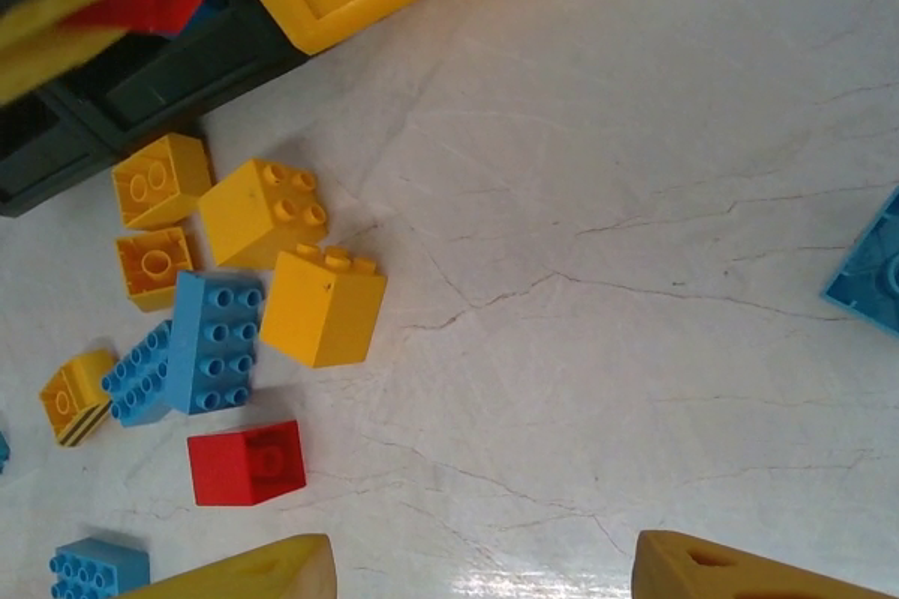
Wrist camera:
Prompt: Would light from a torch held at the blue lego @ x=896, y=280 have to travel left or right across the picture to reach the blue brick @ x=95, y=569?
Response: left

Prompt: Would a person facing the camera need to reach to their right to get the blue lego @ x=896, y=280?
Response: no

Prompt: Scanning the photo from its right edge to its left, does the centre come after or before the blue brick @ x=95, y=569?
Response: before

